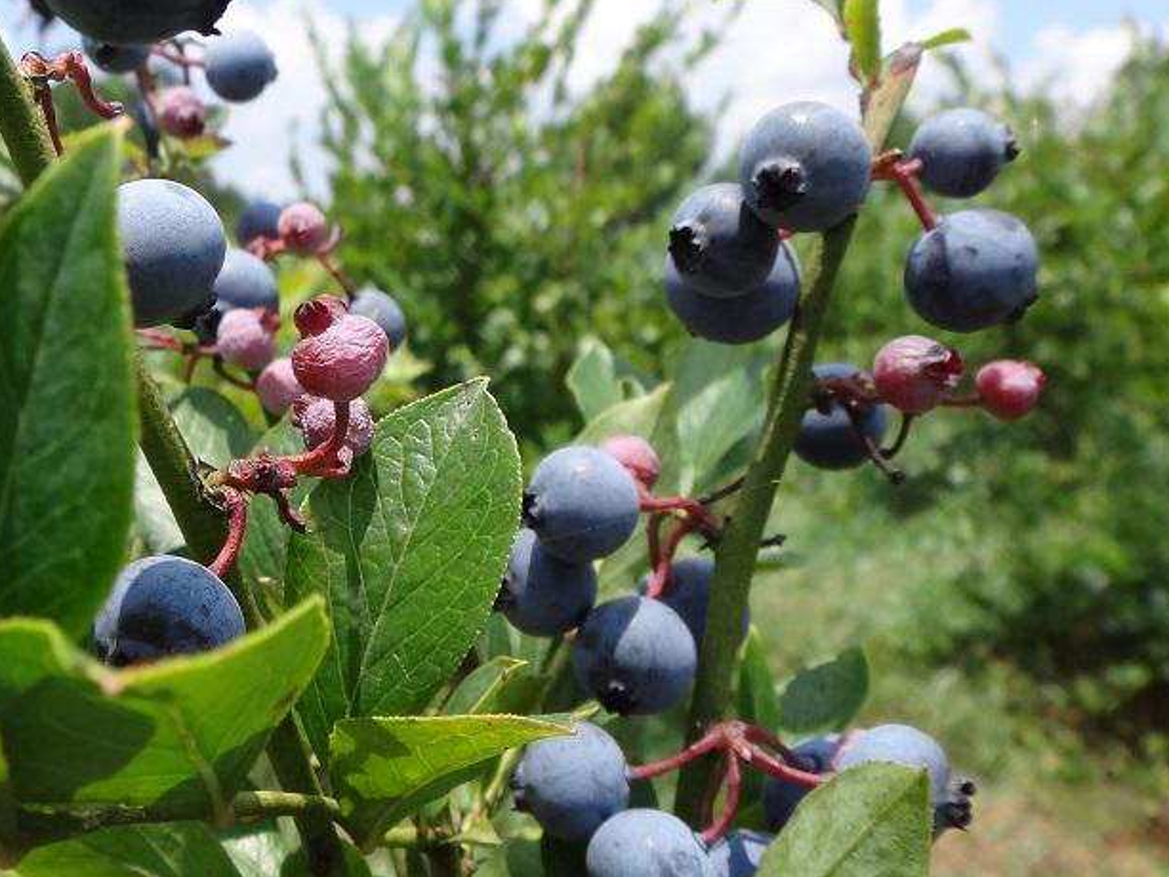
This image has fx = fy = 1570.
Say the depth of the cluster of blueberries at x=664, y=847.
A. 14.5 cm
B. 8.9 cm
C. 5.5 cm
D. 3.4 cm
A
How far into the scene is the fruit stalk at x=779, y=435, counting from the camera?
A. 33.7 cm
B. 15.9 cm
B
